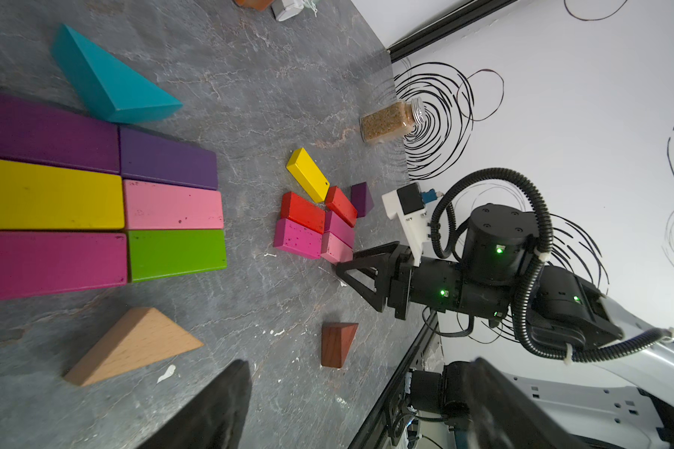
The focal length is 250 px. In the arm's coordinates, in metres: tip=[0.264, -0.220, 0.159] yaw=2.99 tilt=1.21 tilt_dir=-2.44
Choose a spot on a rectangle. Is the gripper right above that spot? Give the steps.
Rectangle: at (117, 202)
Going straight down, the gripper lands at: (183, 348)
Offset right in the image ≈ -0.045 m
Offset up in the image ≈ 0.077 m
Image right, in the arm's axes = (cos(yaw), sin(yaw)) = (cos(2.99), sin(2.99)) = (-0.989, 0.151)
Image up, in the arm's axes = (-sin(yaw), cos(yaw)) = (-0.151, -0.989)
Move = offset right × image right + offset up × image up = -0.045 × (-0.989, 0.151) + 0.077 × (-0.151, -0.989) = (0.033, -0.083) m
New position = tip + move = (0.264, -0.220) + (0.033, -0.083) = (0.297, -0.303) m
Length of the move = √(0.033² + (-0.083)²) = 0.089 m
Lined up (within 0.02 m)? 0.089 ≥ 0.02, so no
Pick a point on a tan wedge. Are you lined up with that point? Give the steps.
Tan wedge: at (131, 345)
Going straight down, the gripper lands at: (183, 348)
Offset right in the image ≈ -0.027 m
Offset up in the image ≈ 0.005 m
Image right, in the arm's axes = (cos(yaw), sin(yaw)) = (cos(2.99), sin(2.99)) = (-0.989, 0.151)
Image up, in the arm's axes = (-sin(yaw), cos(yaw)) = (-0.151, -0.989)
Move = offset right × image right + offset up × image up = -0.027 × (-0.989, 0.151) + 0.005 × (-0.151, -0.989) = (0.026, -0.009) m
New position = tip + move = (0.264, -0.220) + (0.026, -0.009) = (0.290, -0.229) m
Length of the move = √(0.026² + (-0.009)²) = 0.028 m
Lined up (within 0.02 m)? 0.028 ≥ 0.02, so no
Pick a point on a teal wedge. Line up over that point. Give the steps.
Teal wedge: at (109, 85)
Going straight down, the gripper lands at: (183, 348)
Offset right in the image ≈ -0.066 m
Offset up in the image ≈ 0.133 m
Image right, in the arm's axes = (cos(yaw), sin(yaw)) = (cos(2.99), sin(2.99)) = (-0.989, 0.151)
Image up, in the arm's axes = (-sin(yaw), cos(yaw)) = (-0.151, -0.989)
Move = offset right × image right + offset up × image up = -0.066 × (-0.989, 0.151) + 0.133 × (-0.151, -0.989) = (0.045, -0.142) m
New position = tip + move = (0.264, -0.220) + (0.045, -0.142) = (0.309, -0.362) m
Length of the move = √(0.045² + (-0.142)²) = 0.149 m
Lined up before moving (within 0.02 m)? 0.149 ≥ 0.02, so no
